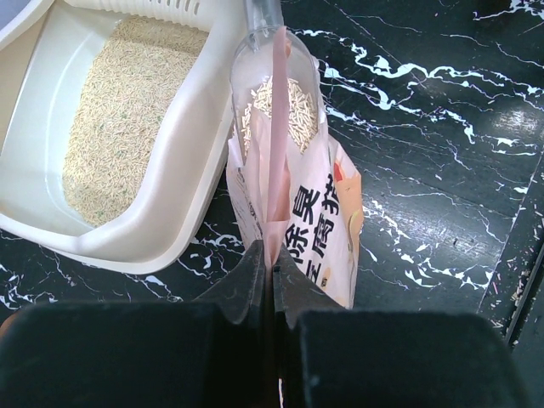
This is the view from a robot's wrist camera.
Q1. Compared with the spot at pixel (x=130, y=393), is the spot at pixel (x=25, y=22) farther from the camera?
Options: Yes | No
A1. Yes

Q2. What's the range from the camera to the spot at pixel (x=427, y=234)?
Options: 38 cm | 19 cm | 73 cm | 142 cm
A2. 38 cm

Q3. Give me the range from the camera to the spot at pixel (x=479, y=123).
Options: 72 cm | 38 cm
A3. 38 cm

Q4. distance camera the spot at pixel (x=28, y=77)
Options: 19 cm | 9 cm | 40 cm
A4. 40 cm

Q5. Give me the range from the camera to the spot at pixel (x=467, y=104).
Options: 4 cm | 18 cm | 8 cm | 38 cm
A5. 38 cm

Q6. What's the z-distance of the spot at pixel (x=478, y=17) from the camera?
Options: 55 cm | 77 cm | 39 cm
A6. 39 cm

